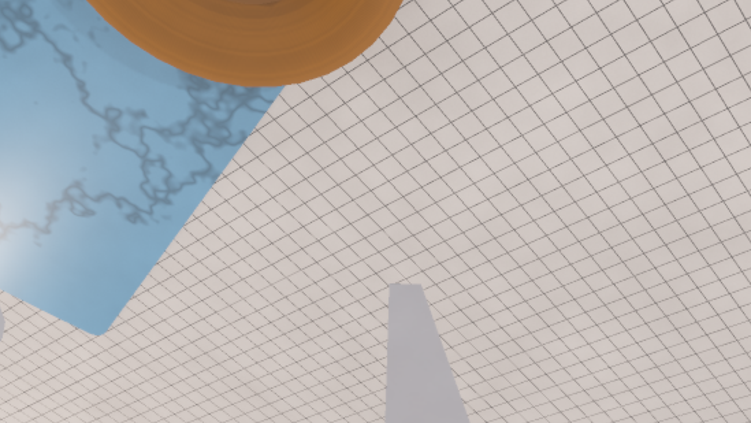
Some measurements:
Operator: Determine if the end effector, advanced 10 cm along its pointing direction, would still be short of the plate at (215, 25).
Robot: Yes.
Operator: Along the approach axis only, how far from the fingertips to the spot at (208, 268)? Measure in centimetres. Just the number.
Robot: 23.1
